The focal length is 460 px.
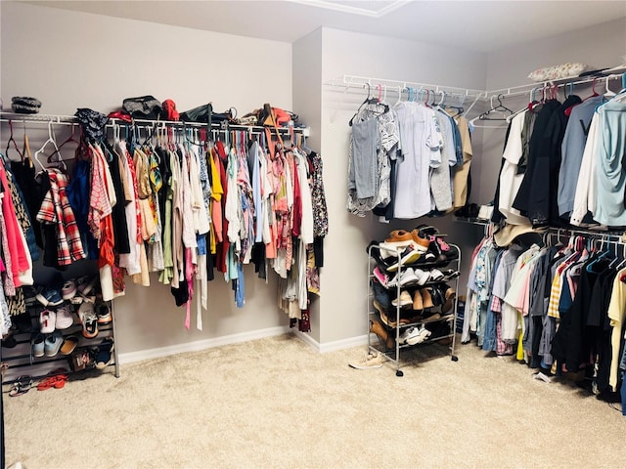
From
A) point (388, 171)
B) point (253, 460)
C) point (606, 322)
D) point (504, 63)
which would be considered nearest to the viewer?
point (253, 460)

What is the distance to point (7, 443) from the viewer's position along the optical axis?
2.39 meters

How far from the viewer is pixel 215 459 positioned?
2.24 meters

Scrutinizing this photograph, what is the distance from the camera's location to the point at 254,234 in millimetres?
3199

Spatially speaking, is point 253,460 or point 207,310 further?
point 207,310

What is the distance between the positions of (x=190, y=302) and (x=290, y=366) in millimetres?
864

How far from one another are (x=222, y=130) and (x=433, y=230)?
169 cm

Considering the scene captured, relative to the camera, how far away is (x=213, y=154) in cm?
307

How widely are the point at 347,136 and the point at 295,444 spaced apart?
7.01 feet

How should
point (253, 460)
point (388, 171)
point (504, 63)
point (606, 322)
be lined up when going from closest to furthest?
point (253, 460), point (606, 322), point (388, 171), point (504, 63)

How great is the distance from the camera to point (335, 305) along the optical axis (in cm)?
356

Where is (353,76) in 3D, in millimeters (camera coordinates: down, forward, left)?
(-1105, 3215, -284)

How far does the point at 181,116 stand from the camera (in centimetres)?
312

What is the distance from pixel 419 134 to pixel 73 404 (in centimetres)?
277

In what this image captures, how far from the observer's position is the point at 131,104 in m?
2.93

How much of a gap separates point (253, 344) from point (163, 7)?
248cm

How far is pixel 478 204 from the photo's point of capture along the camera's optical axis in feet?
13.6

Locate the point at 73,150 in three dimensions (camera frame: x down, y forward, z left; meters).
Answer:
(-0.54, 2.99, 1.56)

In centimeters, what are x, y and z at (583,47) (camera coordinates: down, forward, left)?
(-134, 328, -193)

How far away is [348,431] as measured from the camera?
2.47 metres

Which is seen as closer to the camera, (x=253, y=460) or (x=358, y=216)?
(x=253, y=460)

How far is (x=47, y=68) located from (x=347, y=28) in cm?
202

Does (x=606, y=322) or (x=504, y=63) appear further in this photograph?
(x=504, y=63)
